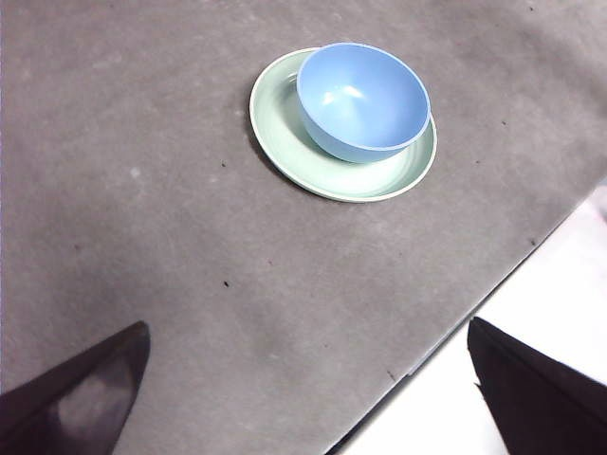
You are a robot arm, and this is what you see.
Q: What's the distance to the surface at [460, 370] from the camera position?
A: 37.6 cm
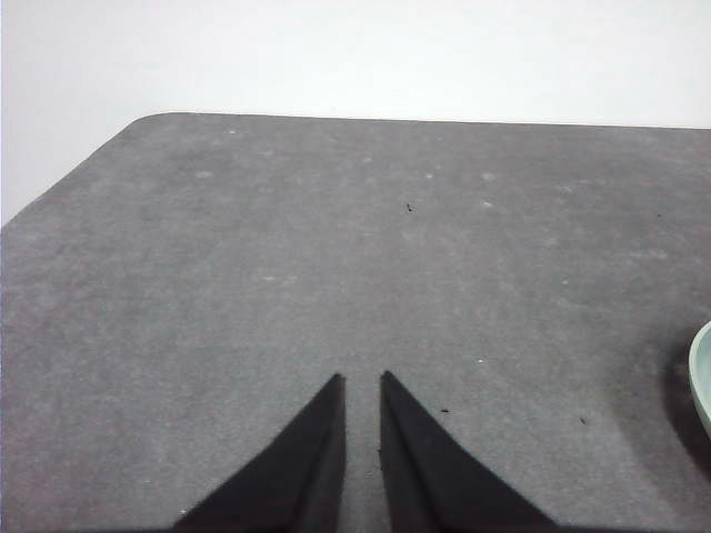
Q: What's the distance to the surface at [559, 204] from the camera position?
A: 49.3 cm
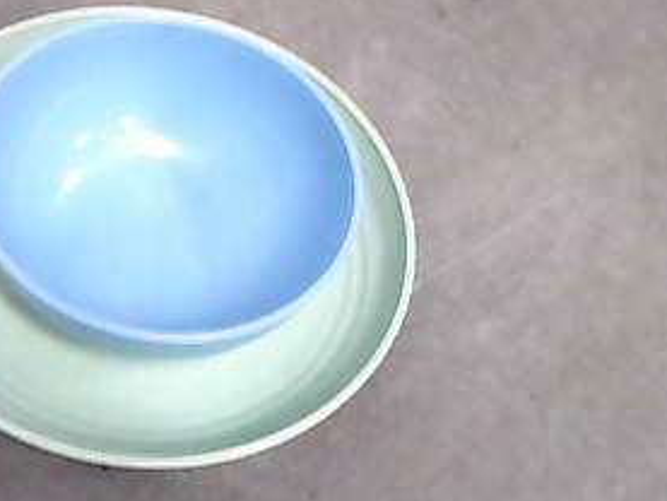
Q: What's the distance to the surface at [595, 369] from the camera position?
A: 44.4 cm
